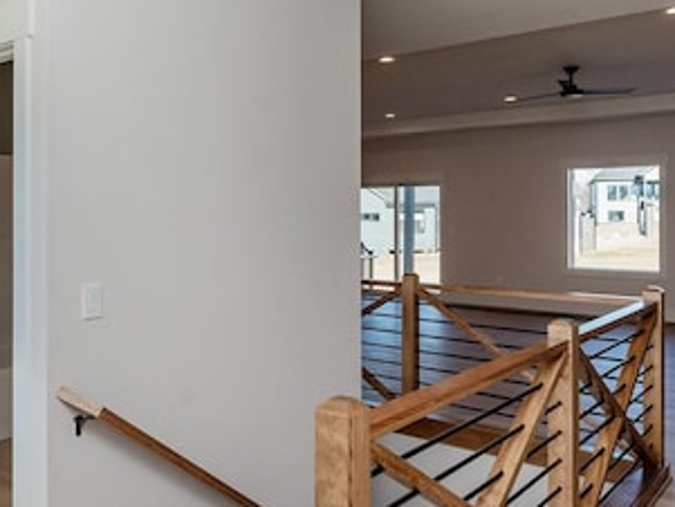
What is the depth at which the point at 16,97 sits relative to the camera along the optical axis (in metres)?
2.44

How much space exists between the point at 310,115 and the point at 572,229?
736 centimetres

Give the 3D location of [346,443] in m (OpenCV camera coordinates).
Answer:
(0.01, 0.43, 1.68)

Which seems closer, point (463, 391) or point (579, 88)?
point (463, 391)

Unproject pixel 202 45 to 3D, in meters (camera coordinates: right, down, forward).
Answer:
(-0.55, -0.83, 2.90)

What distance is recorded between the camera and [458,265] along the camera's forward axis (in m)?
11.0

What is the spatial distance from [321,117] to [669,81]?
5.76m

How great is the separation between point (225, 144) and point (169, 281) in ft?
2.10

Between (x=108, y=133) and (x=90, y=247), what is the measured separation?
41 centimetres

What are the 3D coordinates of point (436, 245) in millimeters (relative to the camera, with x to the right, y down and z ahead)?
(1440, -121, 11323)

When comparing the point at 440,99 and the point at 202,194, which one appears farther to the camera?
the point at 440,99

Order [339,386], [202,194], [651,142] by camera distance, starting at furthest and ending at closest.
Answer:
[651,142] > [339,386] > [202,194]

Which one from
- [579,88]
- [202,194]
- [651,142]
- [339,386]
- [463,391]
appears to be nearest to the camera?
[463,391]

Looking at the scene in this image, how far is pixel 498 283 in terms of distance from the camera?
1066 cm

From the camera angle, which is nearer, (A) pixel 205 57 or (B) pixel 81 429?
(B) pixel 81 429

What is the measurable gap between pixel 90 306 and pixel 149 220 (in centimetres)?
40

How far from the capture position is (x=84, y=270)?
2.45m

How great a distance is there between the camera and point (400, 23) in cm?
471

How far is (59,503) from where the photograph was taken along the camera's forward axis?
2.37 m

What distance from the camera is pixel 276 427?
328 centimetres

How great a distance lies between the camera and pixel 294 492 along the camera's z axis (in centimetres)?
341

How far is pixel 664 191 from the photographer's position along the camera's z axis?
9533 millimetres

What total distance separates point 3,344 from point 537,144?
7721 millimetres
